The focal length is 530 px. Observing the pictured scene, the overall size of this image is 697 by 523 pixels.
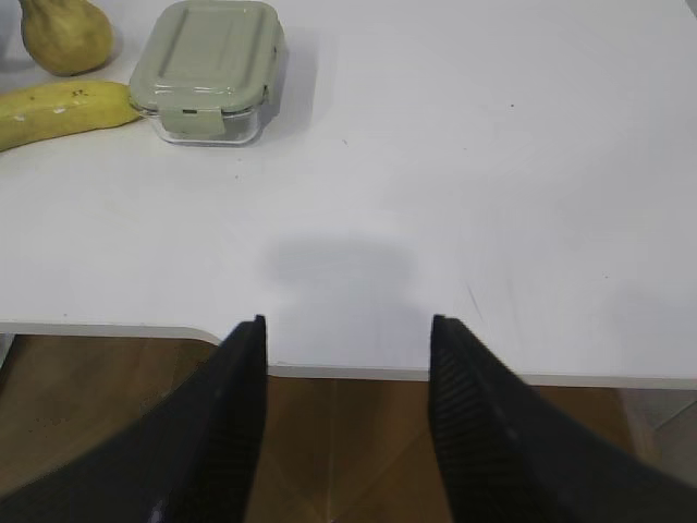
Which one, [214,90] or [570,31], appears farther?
[570,31]

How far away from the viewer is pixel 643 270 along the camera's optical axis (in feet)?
1.216

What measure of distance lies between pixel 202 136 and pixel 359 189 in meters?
0.133

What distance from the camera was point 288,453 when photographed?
112.1 cm

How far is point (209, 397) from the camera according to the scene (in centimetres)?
8.5

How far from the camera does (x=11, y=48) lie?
19.99 inches

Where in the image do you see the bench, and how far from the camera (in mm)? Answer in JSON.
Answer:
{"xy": [524, 163], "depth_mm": 432}

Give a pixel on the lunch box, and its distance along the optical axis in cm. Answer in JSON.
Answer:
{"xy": [208, 67], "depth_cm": 39.4}

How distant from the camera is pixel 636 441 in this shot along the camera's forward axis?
3.793 feet

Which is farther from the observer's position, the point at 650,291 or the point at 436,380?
the point at 650,291

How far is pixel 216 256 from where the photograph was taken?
376 millimetres

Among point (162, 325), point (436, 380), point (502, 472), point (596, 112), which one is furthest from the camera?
point (596, 112)

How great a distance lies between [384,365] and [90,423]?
3.397 ft

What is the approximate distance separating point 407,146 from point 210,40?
0.574 feet

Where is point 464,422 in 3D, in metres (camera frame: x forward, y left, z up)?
(0.093, -0.020, -0.031)

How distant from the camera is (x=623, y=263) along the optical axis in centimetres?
37.4

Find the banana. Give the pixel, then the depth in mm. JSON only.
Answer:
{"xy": [60, 111], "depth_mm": 426}

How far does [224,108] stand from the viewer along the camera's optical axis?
38.7 centimetres

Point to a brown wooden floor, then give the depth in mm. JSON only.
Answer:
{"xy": [338, 458], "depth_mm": 1123}

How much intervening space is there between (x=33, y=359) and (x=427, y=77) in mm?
1163

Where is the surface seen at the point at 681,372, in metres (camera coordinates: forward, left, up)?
(0.326, -0.200, -0.079)
